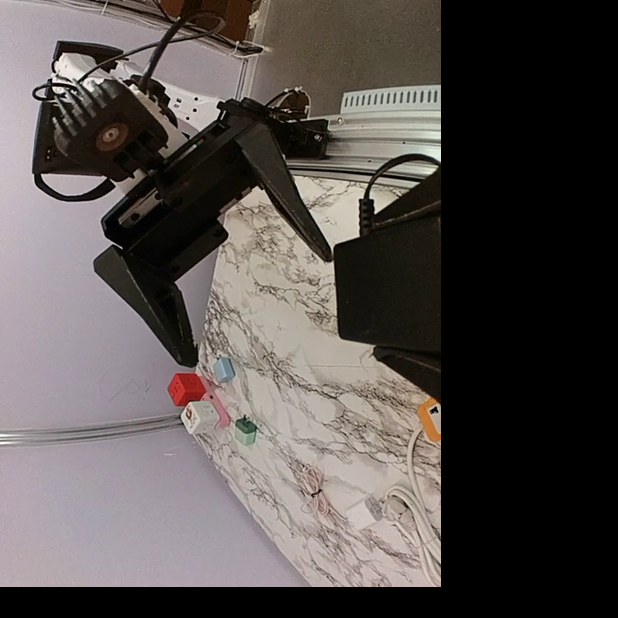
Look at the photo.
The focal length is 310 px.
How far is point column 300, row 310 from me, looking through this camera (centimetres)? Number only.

49.1

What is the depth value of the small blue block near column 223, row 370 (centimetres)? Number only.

64.1

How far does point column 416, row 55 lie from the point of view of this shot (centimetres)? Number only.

28.7

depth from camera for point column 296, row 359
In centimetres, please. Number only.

49.6

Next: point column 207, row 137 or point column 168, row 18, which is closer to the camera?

point column 207, row 137

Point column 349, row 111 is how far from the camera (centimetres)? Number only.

39.6

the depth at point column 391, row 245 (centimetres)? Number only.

7.6

